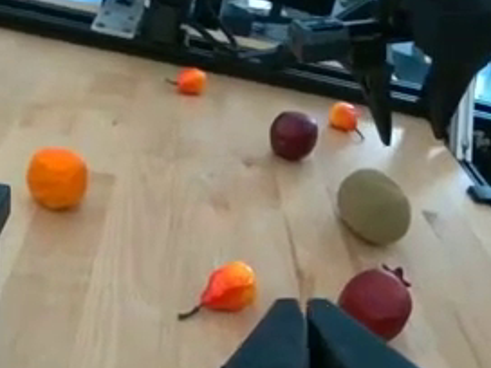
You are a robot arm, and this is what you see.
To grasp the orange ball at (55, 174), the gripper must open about 0.041 m.
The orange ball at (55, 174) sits 0.401 m from the camera.
